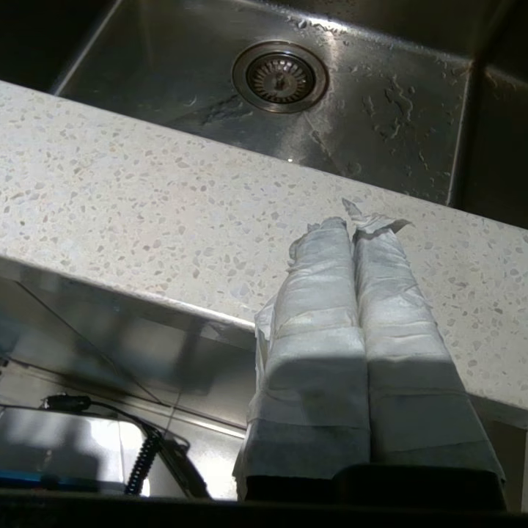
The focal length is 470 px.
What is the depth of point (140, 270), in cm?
22.6
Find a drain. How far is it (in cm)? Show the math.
Position in the image: (279, 72)
Edges: (232, 77), (326, 77)
Apparent size = 326 - 232 = 94 px
Actual size ≈ 11.7 cm
Depth = focal length · actual size / apparent size = 470 · 11.7 / 94 = 58.5 cm
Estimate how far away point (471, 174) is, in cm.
52.2
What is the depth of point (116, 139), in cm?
25.5
